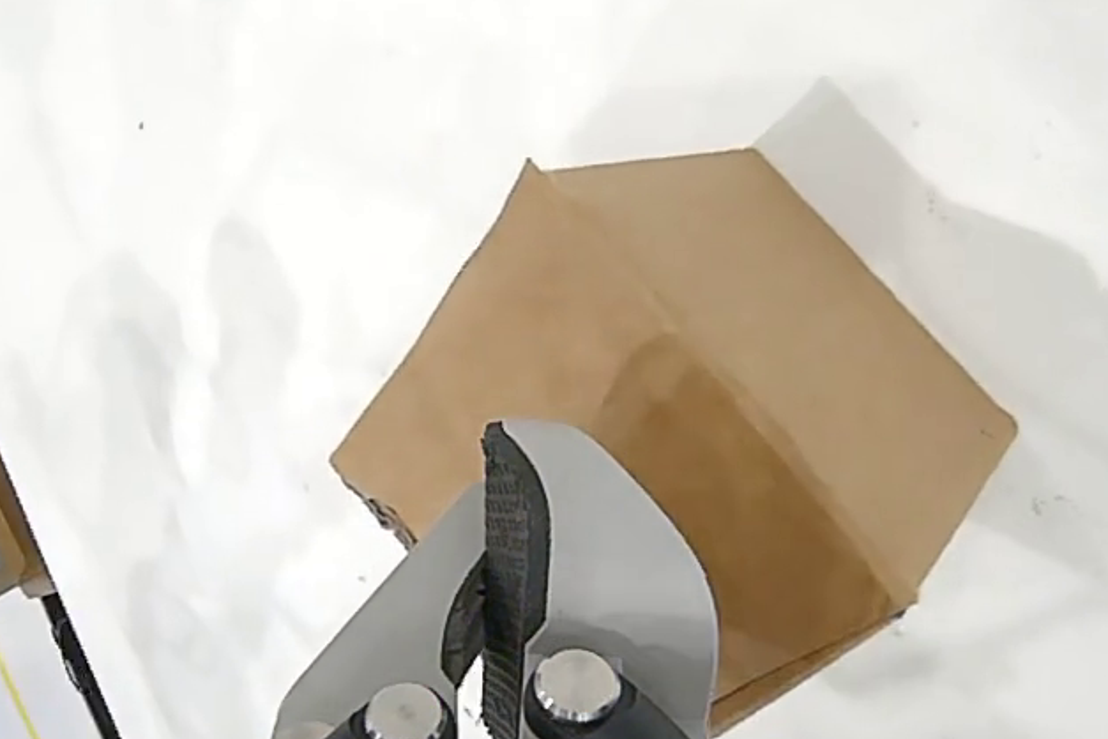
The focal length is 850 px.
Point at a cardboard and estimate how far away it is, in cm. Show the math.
Location: (681, 312)
Endpoints: (463, 267), (924, 575)
Size in the image = √((924 − 463)² + (575 − 267)²) = 554 px
Actual size ≈ 8.5 cm
Depth = focal length × actual size ÷ size in the image = 850 × 8.5 ÷ 554 = 13.0 cm
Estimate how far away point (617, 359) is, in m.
0.129
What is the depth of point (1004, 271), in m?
0.154
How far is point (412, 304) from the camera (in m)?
0.259
